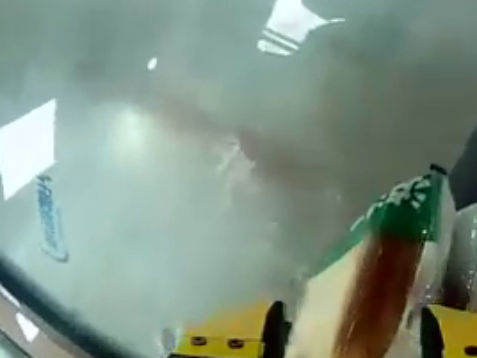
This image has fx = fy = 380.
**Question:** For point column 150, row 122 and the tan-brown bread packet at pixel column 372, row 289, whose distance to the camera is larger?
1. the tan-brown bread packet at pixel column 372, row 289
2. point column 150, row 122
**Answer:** 2

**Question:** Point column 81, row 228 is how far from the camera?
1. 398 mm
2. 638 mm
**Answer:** 2

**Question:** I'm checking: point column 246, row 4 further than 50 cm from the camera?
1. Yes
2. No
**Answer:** 2

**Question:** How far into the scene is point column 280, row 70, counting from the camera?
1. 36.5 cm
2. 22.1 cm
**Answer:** 1

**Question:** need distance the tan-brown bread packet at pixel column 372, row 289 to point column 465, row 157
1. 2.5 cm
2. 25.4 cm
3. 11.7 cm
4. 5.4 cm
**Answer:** 2

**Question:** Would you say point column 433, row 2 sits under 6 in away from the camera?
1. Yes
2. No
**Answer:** 2

